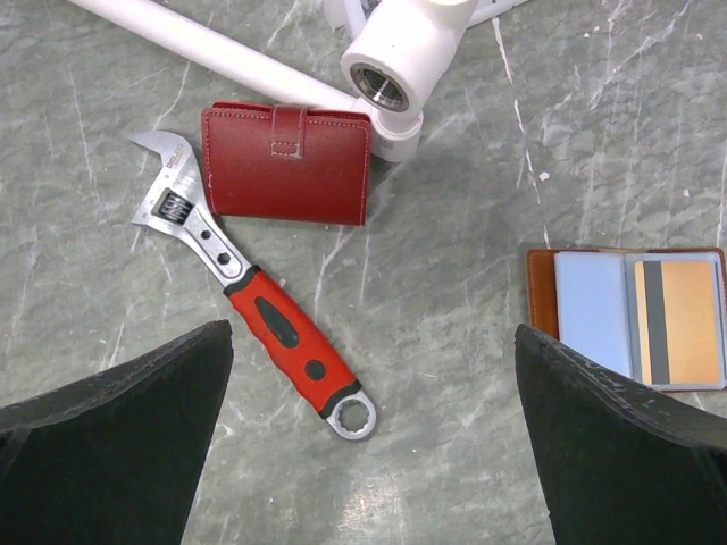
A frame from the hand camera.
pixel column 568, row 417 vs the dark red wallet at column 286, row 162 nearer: Pixel column 568, row 417.
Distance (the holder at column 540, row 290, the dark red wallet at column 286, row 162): 184 mm.
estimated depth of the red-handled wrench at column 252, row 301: 328 mm.
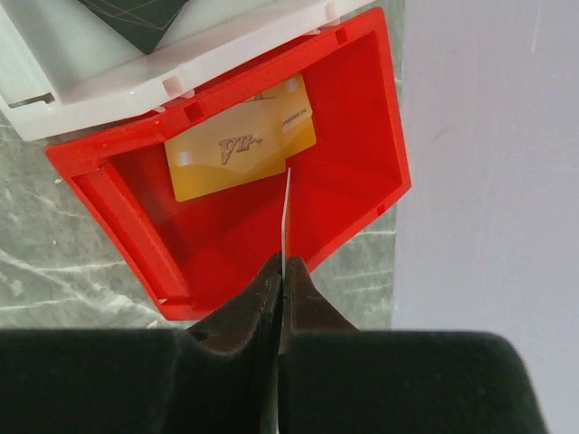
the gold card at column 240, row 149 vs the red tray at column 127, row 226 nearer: The red tray.
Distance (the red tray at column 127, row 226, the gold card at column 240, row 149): 94 mm.
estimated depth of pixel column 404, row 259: 412 mm.
